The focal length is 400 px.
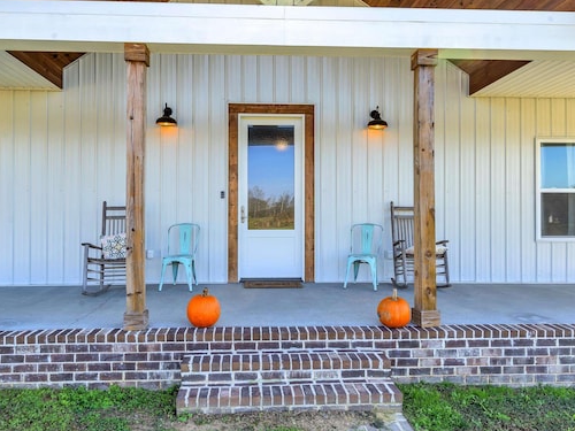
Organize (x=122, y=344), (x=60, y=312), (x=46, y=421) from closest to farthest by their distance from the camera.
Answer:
(x=46, y=421), (x=122, y=344), (x=60, y=312)

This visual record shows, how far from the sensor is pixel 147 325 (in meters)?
2.81

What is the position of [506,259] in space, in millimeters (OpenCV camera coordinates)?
(2634, 528, 4901)

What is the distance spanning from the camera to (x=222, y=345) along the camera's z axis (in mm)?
2704

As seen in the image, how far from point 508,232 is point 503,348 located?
2481mm

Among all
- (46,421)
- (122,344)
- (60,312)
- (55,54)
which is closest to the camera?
(46,421)

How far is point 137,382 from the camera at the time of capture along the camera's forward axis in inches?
105

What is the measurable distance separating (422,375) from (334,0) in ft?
13.8

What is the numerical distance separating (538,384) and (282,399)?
1865 millimetres

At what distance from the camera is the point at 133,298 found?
2744 millimetres

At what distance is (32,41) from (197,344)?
91.2 inches

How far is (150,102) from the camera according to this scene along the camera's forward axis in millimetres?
4587

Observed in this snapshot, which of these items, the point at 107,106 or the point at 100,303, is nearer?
the point at 100,303

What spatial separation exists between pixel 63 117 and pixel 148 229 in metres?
1.62

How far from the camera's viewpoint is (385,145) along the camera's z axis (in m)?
4.83

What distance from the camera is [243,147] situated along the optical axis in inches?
184

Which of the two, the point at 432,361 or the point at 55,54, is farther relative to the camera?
the point at 55,54

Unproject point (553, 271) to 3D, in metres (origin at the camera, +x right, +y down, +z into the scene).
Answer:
(3.20, 0.68, 4.92)

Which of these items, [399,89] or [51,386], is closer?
[51,386]

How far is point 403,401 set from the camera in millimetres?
2519

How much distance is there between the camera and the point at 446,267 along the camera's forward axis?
4.48m

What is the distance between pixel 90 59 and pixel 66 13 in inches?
84.5

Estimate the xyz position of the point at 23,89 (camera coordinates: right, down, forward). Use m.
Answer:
(-3.02, -1.45, 4.42)
